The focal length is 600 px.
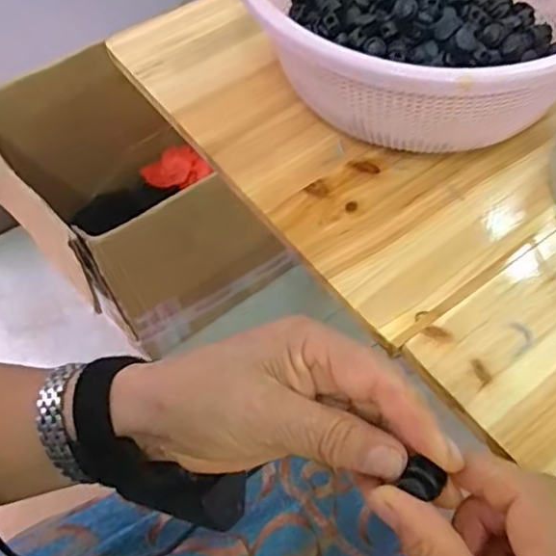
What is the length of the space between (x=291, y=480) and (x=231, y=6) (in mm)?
450

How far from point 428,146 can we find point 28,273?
1227 millimetres

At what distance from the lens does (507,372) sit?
34.7 centimetres

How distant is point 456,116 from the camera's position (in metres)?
0.389

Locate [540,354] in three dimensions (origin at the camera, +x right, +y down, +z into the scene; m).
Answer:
(0.161, 0.046, 0.352)

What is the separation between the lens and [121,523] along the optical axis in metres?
0.485

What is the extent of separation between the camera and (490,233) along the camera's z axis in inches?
16.14

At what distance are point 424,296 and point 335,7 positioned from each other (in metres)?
0.251

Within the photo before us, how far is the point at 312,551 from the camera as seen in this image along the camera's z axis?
0.556 m

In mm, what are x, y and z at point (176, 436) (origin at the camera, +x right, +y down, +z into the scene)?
(-42, 67, 253)

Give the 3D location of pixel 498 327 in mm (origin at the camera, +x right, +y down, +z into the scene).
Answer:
(140, 31, 366)

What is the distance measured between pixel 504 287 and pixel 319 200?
0.144m

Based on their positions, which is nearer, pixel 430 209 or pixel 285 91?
pixel 430 209

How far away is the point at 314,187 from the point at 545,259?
0.171 m

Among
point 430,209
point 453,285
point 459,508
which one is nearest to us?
point 459,508

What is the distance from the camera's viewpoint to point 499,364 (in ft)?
1.151

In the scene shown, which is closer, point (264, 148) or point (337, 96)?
point (337, 96)

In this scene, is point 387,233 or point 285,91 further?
point 285,91

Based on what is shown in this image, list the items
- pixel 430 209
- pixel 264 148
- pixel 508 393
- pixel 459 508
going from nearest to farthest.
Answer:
pixel 459 508 < pixel 508 393 < pixel 430 209 < pixel 264 148

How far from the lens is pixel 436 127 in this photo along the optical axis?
16.00 inches

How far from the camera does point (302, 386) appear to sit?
249 mm

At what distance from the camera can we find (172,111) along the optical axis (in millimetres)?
501

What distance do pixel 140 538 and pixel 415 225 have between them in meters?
0.322
